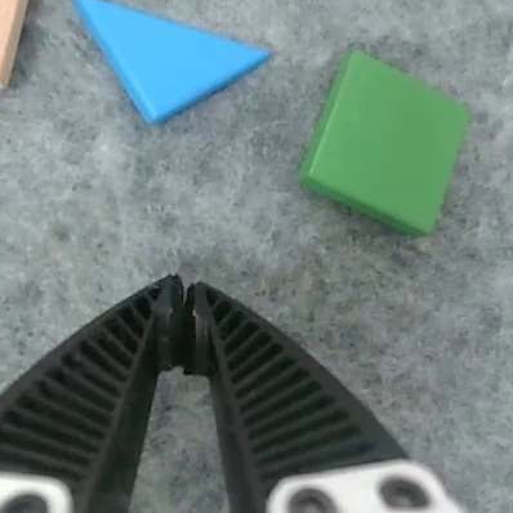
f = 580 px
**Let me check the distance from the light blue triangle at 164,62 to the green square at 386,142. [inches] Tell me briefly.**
About 2.2 inches.

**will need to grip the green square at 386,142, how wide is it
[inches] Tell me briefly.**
Around 1.4 inches across.

